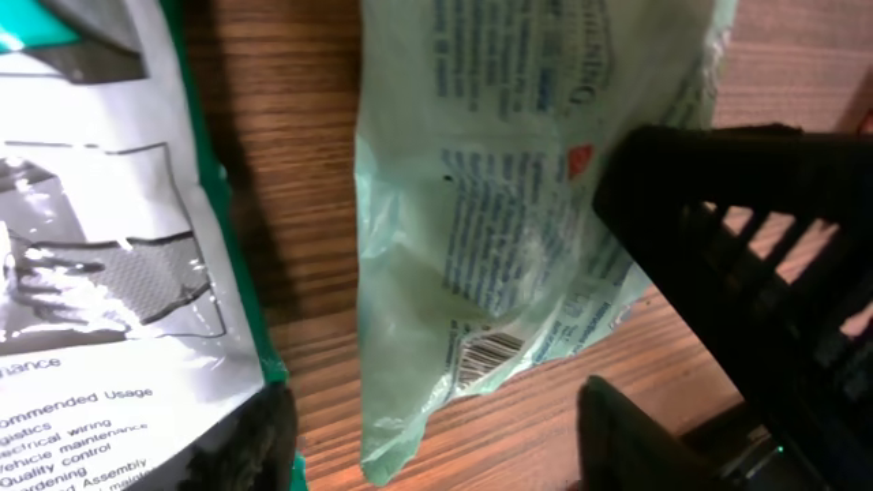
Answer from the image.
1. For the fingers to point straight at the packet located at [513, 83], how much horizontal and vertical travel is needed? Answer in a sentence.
That's 0.012m to the right and 0.065m up.
